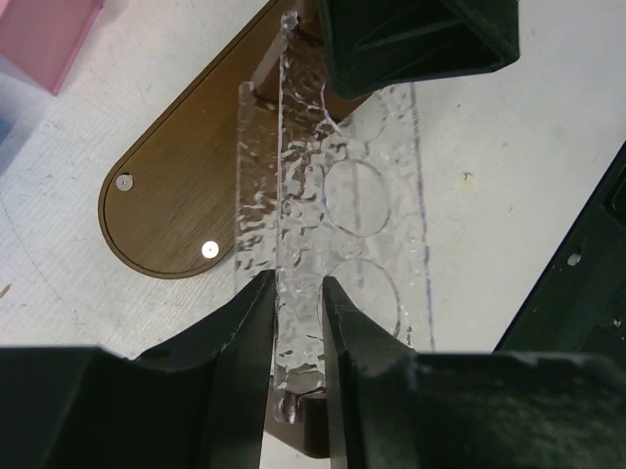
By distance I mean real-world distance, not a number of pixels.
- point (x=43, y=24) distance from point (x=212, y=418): 29.8 centimetres.
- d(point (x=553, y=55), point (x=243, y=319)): 39.1 centimetres.
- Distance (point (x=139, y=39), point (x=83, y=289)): 19.9 centimetres.
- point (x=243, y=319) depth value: 9.7 centimetres.
